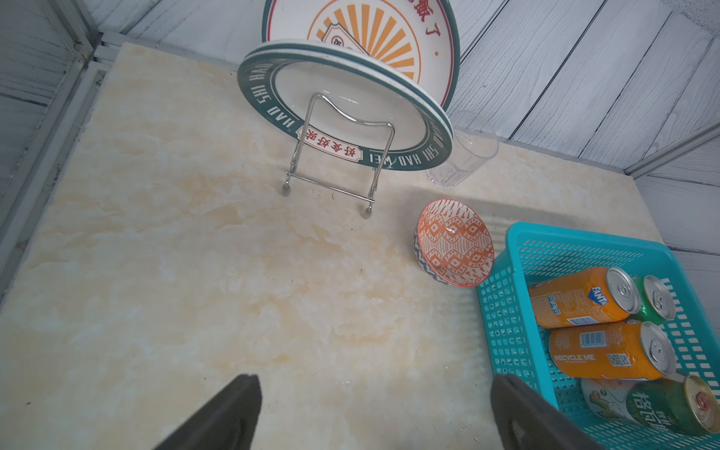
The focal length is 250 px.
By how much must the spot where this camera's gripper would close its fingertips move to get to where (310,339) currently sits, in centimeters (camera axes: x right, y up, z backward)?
(-6.4, -5.4, -18.2)

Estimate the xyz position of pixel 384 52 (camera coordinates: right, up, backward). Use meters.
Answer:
(0.016, 0.178, -0.257)

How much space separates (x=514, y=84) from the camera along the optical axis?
0.453 metres

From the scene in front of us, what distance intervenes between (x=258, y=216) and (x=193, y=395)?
179mm

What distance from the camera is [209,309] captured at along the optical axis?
0.256 metres

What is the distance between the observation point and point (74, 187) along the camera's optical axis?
256 mm

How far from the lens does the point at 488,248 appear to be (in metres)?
0.343

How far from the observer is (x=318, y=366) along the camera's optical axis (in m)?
0.270

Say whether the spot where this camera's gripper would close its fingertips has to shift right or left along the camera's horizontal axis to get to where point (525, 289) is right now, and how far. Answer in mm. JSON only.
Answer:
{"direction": "right", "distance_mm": 166}

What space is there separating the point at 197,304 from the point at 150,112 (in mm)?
236

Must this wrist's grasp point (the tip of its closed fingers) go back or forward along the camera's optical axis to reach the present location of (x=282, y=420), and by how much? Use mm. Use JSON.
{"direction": "forward", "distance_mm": 148}

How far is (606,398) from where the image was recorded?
33.3cm

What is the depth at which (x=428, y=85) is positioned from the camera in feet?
0.899

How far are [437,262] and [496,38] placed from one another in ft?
1.100

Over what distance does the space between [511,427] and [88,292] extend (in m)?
0.338

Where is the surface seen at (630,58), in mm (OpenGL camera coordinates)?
(441, 286, -426)

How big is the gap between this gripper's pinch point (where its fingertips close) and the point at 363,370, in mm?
209

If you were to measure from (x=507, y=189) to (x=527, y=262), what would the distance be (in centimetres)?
17.1

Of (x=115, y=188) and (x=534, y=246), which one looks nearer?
(x=115, y=188)

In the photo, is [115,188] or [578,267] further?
[578,267]

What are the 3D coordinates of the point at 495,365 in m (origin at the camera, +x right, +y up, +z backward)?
(0.164, -0.153, -0.325)

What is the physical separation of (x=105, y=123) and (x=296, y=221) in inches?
9.28

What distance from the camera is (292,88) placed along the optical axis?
0.228 metres

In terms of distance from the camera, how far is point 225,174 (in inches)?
12.31

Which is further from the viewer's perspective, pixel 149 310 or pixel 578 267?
pixel 578 267

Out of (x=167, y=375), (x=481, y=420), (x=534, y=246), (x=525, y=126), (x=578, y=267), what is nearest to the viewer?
(x=167, y=375)

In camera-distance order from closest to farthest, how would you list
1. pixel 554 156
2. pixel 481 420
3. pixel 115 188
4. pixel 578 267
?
pixel 115 188 < pixel 481 420 < pixel 578 267 < pixel 554 156
